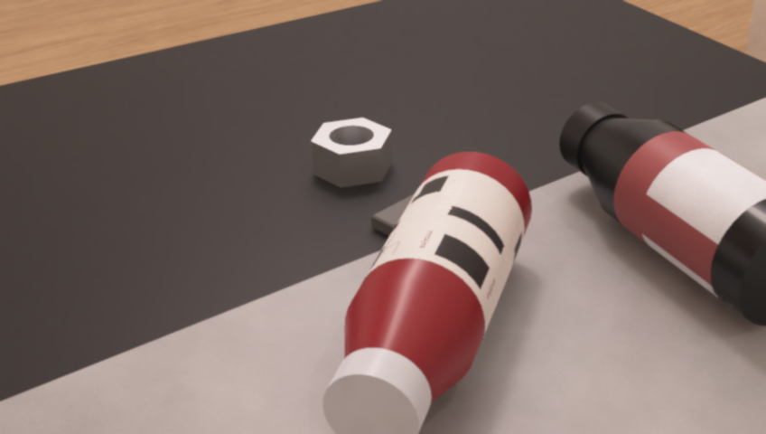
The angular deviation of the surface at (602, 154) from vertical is 28 degrees.
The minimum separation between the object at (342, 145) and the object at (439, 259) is 56 millimeters.
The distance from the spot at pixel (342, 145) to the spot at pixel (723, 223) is 189 millimeters.
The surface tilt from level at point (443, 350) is 64 degrees.
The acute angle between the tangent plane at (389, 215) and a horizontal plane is 0 degrees.
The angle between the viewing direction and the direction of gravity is 59 degrees.
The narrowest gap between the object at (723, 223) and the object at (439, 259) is 34 millimeters.
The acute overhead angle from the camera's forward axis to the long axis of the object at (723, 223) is 25 degrees.
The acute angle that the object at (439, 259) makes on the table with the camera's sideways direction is 72 degrees.
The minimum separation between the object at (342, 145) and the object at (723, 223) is 77 millimeters.
